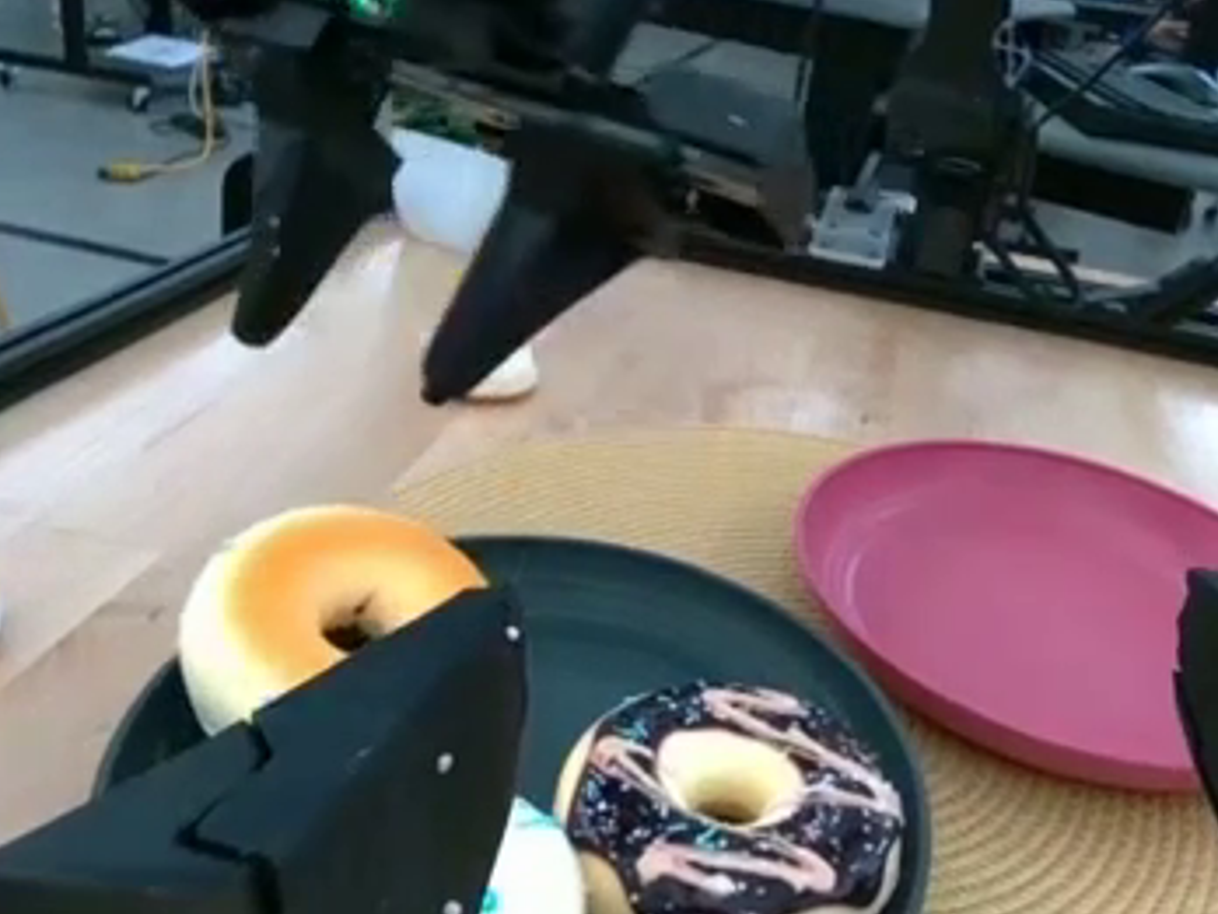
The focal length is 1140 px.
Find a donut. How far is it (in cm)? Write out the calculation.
Position in the image: (733, 814)
Edges: (568, 835), (901, 835)
Apparent span = 901 - 568 = 333 px
Physical span ~ 7.6 cm
Distance from the camera = focal length * physical span / apparent span = 1140 * 7.6 / 333 = 26.0 cm
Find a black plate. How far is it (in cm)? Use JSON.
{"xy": [645, 625], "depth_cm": 35.7}
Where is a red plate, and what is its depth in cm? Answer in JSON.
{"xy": [995, 558], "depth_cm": 44.1}
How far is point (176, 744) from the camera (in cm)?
28.0
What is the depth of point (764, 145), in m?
0.255
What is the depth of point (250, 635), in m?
0.275
